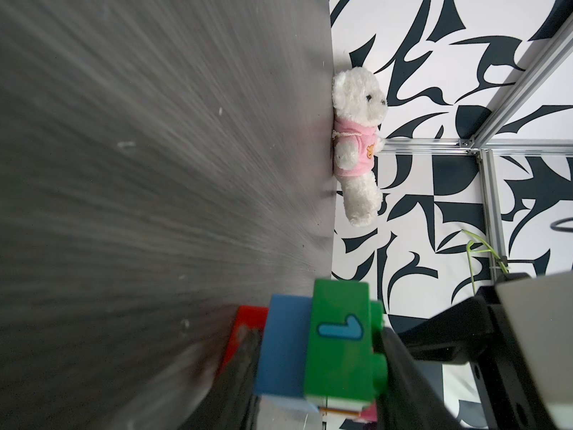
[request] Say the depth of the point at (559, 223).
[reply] Around 21.6 in.
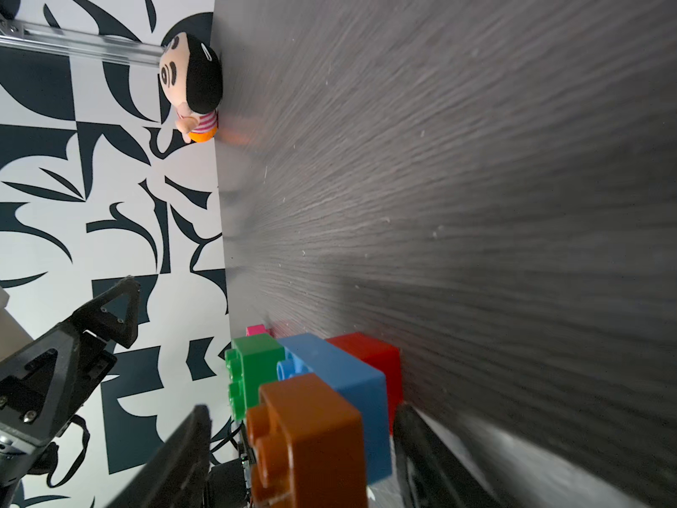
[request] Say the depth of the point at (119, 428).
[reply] Around 24.3 in.
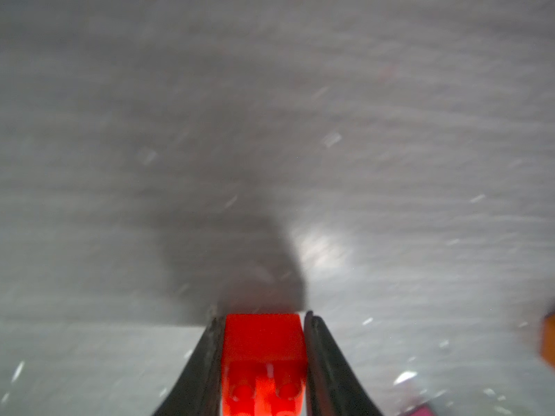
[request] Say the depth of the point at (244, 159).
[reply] Around 2.9 in.
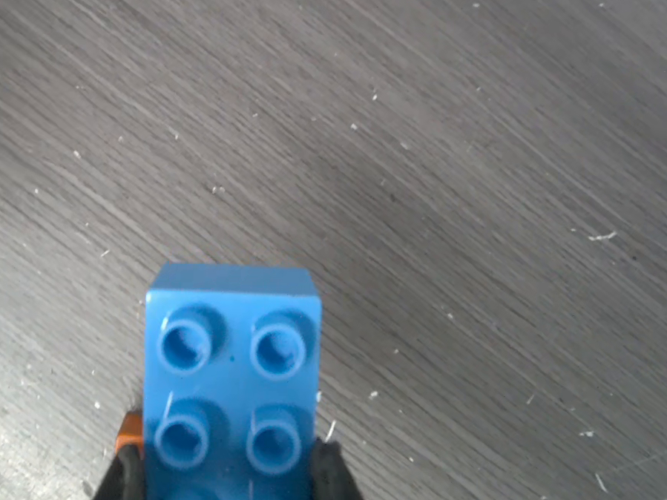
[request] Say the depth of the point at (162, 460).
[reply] Around 3.2 in.
